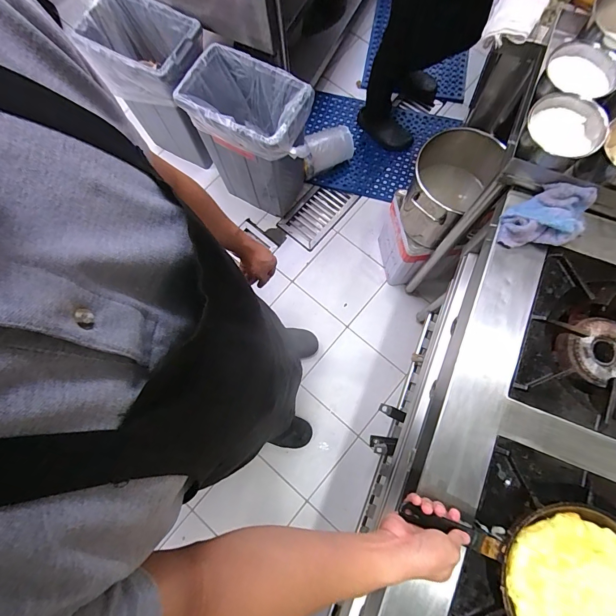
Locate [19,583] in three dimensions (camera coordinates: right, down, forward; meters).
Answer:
(-0.126, 0.120, 0.154)

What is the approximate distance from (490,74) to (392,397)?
108.1cm

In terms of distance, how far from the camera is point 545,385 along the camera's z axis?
588 mm

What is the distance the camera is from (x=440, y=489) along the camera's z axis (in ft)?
1.89

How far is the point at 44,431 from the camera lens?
0.553 ft

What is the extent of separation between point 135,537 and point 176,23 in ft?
4.92

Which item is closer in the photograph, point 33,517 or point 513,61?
point 33,517

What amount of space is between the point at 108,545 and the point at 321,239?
1460 millimetres

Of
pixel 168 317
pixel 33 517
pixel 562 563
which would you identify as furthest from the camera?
pixel 562 563

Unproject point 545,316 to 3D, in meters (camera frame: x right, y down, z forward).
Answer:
(0.416, 0.015, 0.618)

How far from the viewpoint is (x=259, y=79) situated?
116.9 cm

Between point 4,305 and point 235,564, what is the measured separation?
320 mm

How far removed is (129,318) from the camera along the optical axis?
21.8cm

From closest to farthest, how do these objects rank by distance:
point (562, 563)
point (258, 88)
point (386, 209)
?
1. point (562, 563)
2. point (258, 88)
3. point (386, 209)

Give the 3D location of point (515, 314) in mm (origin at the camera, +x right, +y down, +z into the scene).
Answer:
(370, 12, 629)

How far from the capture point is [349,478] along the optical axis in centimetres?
131.9

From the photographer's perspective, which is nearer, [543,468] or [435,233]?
[543,468]

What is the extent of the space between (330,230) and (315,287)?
281 millimetres

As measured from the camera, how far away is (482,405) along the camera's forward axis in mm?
605

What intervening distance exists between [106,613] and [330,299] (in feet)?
4.36

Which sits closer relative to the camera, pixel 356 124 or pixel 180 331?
pixel 180 331

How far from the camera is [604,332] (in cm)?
64.2

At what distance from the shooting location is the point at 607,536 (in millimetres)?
509
